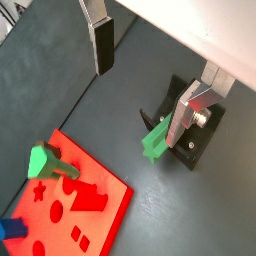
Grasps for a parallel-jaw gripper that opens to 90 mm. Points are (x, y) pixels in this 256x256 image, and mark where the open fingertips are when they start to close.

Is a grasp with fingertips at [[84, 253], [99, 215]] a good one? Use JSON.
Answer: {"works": false, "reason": "misses"}

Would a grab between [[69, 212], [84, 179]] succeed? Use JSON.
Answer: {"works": true}

